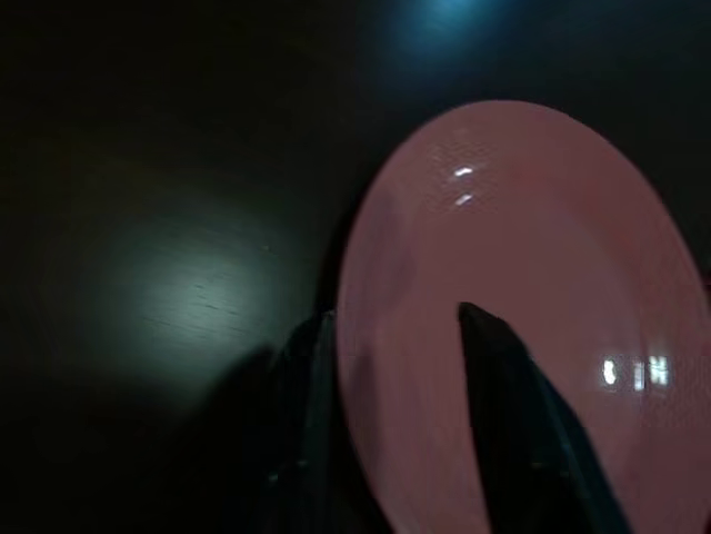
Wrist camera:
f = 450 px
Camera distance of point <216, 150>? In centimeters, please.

15.3cm

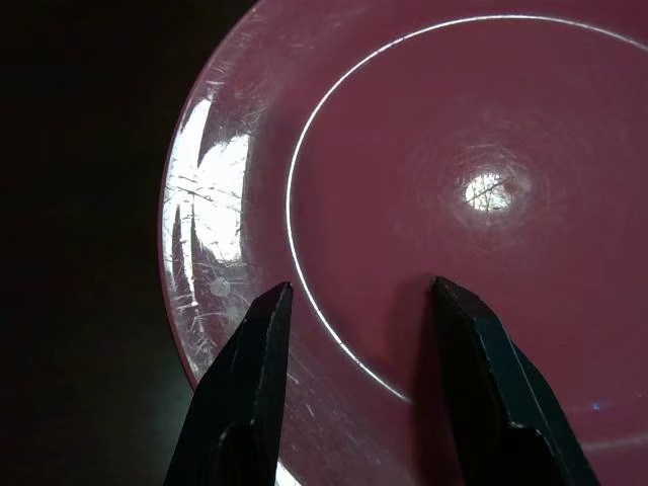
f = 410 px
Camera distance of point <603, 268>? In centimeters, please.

11.1cm

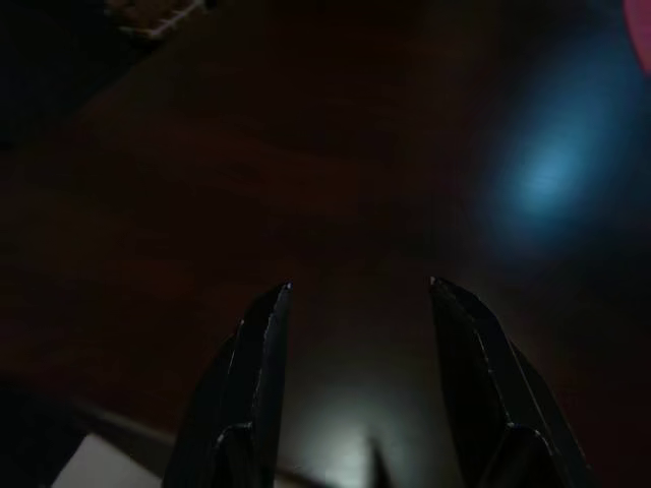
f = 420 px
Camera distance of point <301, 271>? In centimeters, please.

21.1cm

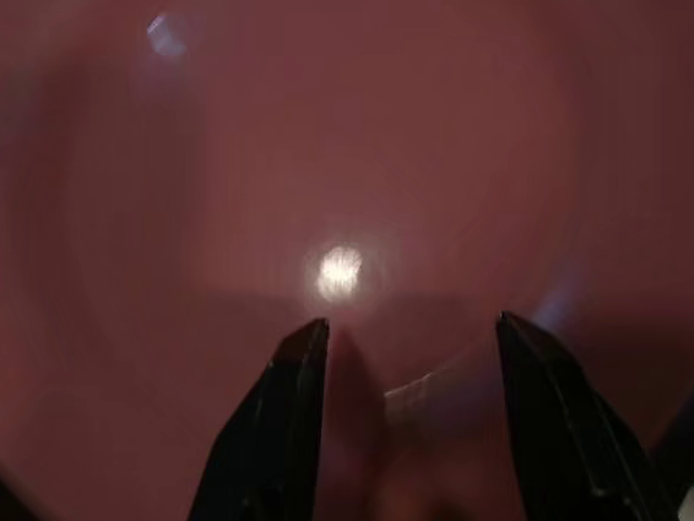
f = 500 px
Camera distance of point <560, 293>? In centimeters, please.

11.2cm

